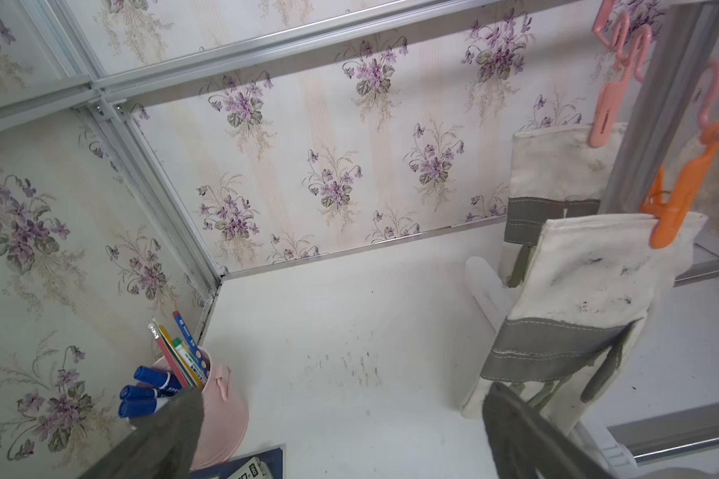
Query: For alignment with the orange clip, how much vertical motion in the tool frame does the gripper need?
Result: I'd say 18 millimeters up.
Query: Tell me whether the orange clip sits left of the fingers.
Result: no
